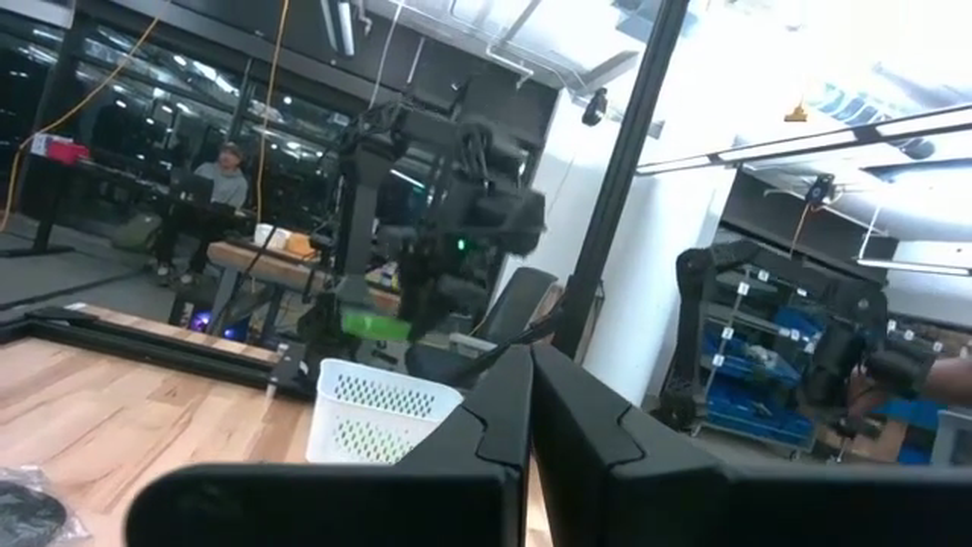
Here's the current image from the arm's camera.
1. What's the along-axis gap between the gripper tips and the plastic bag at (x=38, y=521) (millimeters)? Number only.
173
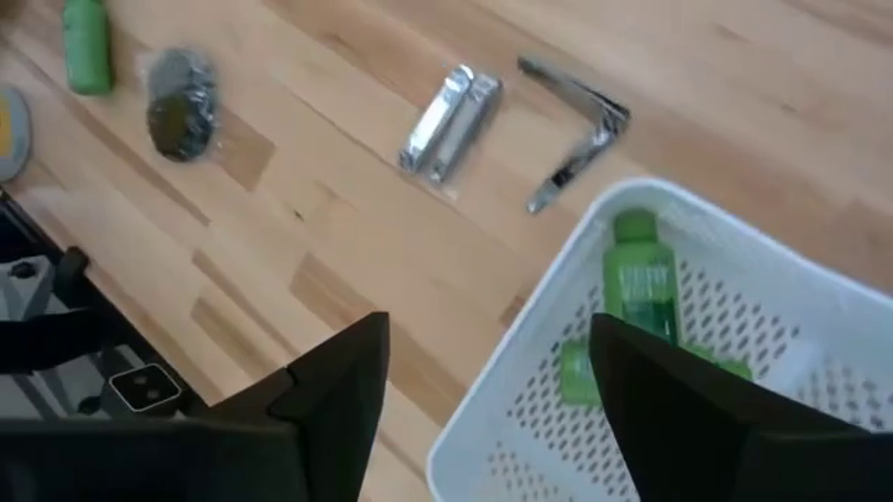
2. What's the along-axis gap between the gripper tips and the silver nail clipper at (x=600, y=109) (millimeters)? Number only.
193
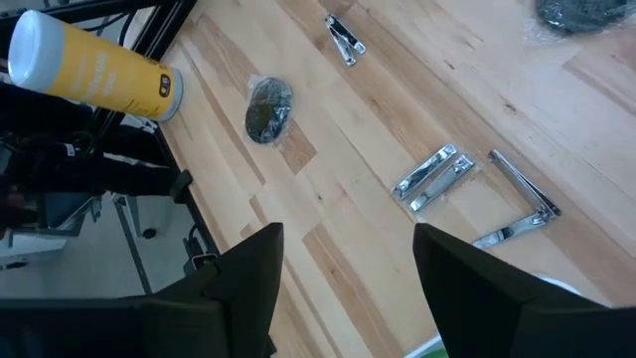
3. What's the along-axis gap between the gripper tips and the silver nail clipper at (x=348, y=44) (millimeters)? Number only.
352
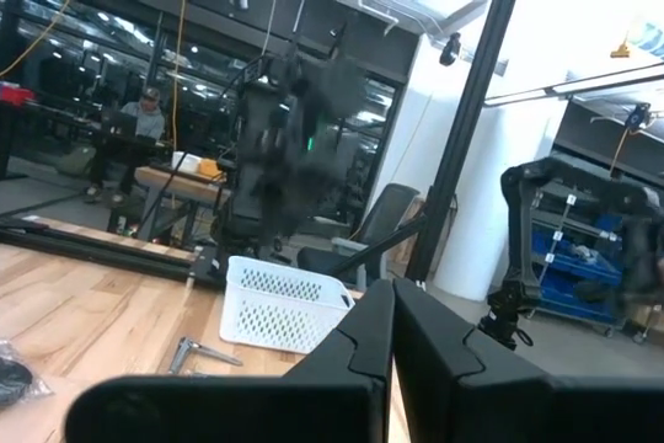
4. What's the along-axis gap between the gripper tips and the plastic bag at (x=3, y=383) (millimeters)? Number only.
186
